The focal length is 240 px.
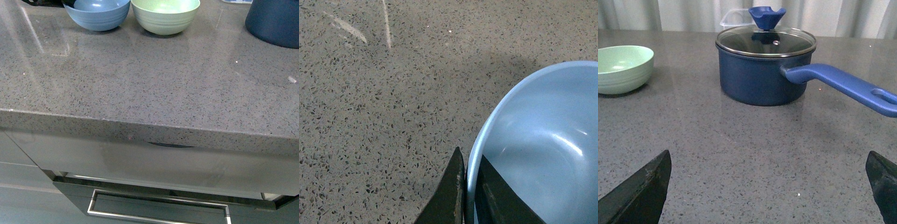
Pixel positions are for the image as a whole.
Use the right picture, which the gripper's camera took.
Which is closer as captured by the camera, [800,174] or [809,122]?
[800,174]

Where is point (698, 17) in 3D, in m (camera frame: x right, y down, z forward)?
(-0.168, -0.322, 0.796)

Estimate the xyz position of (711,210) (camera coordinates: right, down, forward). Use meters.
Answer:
(-0.034, 0.095, 0.232)

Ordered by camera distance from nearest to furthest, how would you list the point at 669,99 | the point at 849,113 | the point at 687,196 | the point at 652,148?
the point at 687,196 → the point at 652,148 → the point at 849,113 → the point at 669,99

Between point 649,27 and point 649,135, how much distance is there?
2.016 feet

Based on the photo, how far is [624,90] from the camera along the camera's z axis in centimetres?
40.1

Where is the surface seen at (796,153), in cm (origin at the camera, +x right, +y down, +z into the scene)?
(6.2, 5.2, 30.1)

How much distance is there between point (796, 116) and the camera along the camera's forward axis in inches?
14.65

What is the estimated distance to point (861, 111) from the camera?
385 mm

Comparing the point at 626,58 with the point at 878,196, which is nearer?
the point at 878,196

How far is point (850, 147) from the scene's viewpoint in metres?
0.311

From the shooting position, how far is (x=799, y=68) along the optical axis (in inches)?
12.48

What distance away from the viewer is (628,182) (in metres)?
0.077

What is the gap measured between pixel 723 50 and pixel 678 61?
22.9 cm

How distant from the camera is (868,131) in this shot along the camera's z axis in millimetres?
343

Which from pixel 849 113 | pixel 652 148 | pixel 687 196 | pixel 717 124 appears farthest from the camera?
pixel 849 113

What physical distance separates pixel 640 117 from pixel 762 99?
0.633 feet

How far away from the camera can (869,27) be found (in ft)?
2.453

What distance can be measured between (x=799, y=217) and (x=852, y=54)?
0.516 meters

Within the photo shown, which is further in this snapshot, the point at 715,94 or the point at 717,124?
the point at 715,94

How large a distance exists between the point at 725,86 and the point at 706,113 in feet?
0.225

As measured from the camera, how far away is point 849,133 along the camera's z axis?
0.337m

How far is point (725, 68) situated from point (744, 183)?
0.665 feet
